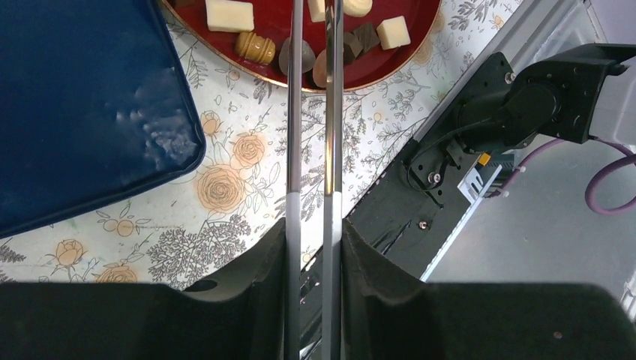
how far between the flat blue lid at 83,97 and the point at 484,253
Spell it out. Forty-five centimetres
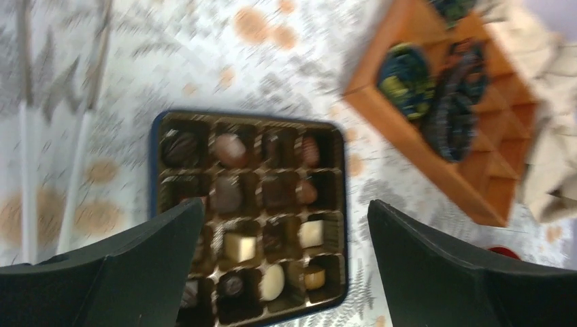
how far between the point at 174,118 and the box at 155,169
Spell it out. Four centimetres
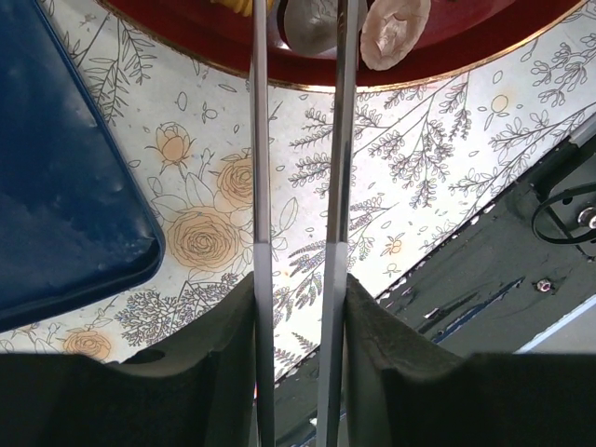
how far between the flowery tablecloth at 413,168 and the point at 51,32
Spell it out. Eighteen centimetres
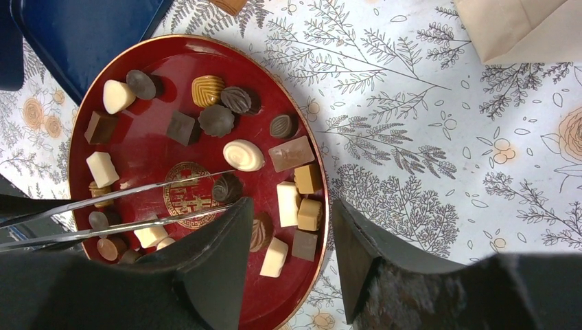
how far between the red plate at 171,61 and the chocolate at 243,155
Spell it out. Twelve centimetres
